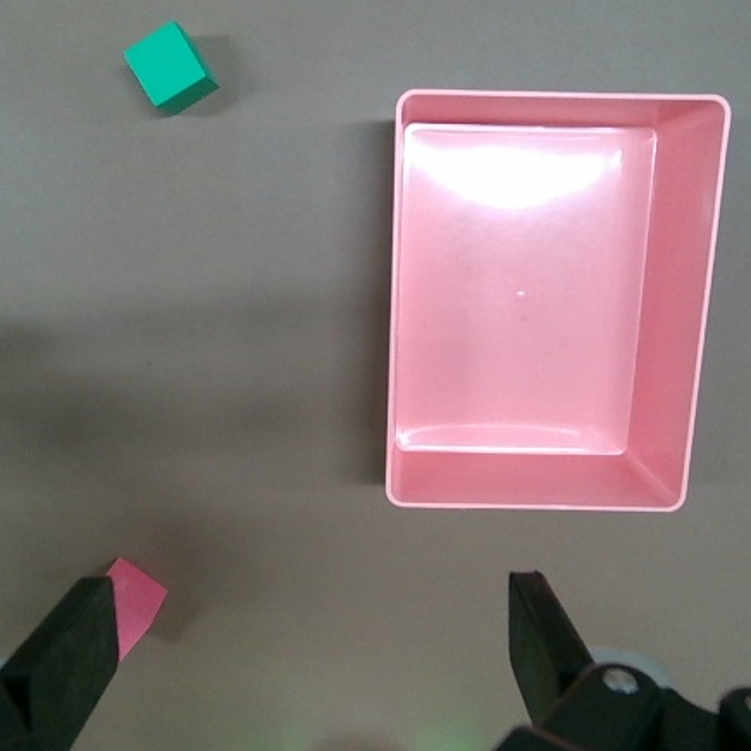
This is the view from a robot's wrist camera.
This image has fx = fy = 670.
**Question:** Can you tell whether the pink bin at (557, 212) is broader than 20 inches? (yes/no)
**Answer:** no

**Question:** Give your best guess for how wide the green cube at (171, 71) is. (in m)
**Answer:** 0.052 meters

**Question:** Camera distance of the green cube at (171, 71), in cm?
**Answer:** 52.3 centimeters

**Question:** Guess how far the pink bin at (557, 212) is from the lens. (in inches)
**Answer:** 23.0 inches

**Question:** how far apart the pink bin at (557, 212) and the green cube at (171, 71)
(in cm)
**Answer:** 34.2 centimeters

